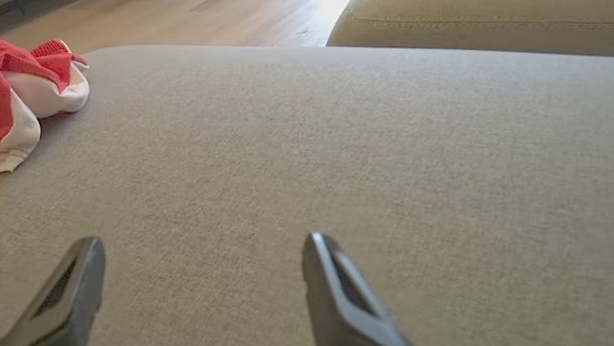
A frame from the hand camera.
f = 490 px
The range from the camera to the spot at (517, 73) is thirty-six centimetres.
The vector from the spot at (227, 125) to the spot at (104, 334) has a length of seventeen centimetres.
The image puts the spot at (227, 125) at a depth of thirty-two centimetres.
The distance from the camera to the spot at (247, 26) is one hundred seventy-six centimetres.
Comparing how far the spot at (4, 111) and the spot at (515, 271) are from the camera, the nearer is the spot at (515, 271).
